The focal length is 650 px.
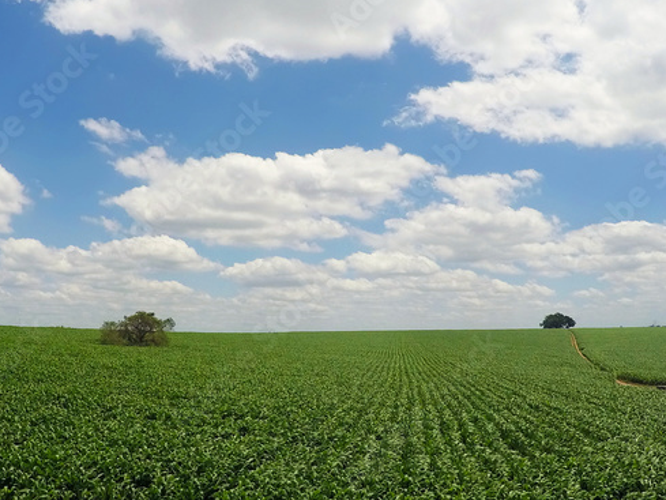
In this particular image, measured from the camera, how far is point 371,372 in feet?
188

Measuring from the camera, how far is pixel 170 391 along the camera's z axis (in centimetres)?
3266

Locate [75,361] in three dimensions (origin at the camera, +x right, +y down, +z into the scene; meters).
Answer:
(-18.04, 7.93, 45.36)

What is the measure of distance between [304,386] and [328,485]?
83.0 feet

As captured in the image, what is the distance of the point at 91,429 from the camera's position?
68.4 feet

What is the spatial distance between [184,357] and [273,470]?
45.7m

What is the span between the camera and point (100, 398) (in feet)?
94.9

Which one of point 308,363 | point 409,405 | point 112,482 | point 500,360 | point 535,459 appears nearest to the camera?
point 112,482

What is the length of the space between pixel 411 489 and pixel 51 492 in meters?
7.90

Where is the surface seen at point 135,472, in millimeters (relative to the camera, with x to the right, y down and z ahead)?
(-4718, 5324, 15558)

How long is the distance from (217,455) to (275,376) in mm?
28456

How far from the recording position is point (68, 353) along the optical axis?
51.8m

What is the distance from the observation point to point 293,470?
16.6 m

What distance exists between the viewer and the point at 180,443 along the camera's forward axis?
1938 centimetres

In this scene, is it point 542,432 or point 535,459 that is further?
point 542,432

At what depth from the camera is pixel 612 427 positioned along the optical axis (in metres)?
26.5

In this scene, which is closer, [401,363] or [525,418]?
[525,418]

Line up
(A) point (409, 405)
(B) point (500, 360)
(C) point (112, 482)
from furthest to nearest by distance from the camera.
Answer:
1. (B) point (500, 360)
2. (A) point (409, 405)
3. (C) point (112, 482)

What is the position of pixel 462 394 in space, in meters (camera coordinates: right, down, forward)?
(7.87, 8.95, 40.47)

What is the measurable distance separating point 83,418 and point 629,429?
20.8 meters

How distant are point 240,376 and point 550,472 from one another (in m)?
28.7

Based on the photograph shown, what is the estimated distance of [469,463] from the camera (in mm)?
18445

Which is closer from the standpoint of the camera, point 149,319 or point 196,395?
point 196,395
